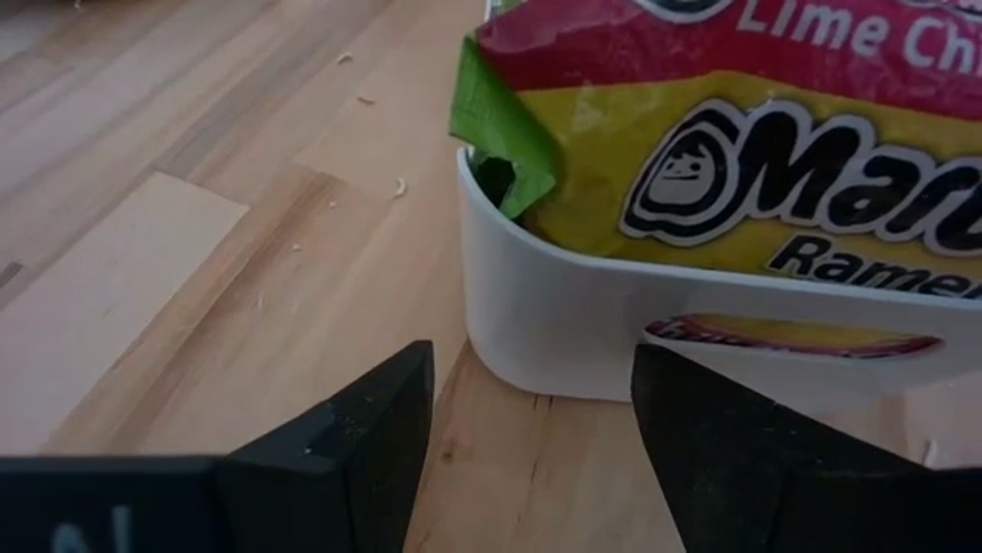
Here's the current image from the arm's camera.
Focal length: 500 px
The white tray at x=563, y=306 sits 2 cm from the gripper's fingertips.
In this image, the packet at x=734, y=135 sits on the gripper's right.
